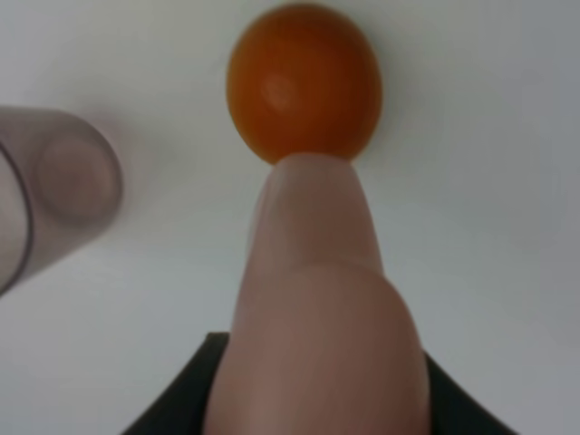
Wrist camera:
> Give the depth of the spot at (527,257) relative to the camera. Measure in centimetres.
27.1 centimetres.
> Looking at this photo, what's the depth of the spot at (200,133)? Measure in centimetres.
26.5 centimetres.
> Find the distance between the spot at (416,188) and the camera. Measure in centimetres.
26.7 centimetres.
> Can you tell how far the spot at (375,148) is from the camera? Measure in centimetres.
26.5 centimetres.
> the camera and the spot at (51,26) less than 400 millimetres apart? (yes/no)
Yes.
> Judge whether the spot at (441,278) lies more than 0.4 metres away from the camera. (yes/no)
No.
